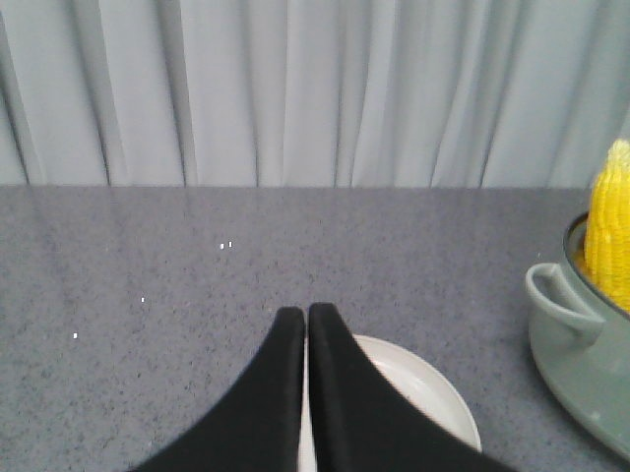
(1) Of the spot at [310, 77] and the spot at [94, 333], which one is farther from the camera?
1. the spot at [310, 77]
2. the spot at [94, 333]
Solution: 1
(2) Judge whether the spot at [444, 68] lies more than 150 cm away from the camera.
1. No
2. Yes
Solution: 1
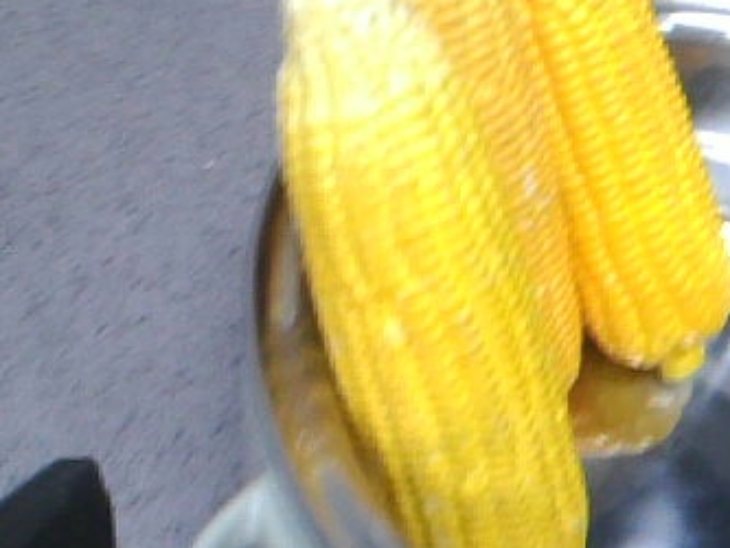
(3) Of the spot at [362, 371] and the spot at [663, 233], which one is farther from the camera?
1. the spot at [663, 233]
2. the spot at [362, 371]
Solution: 1
(4) Judge whether the spot at [437, 183] lies more than 37 cm away from the camera.
1. No
2. Yes
Solution: 1
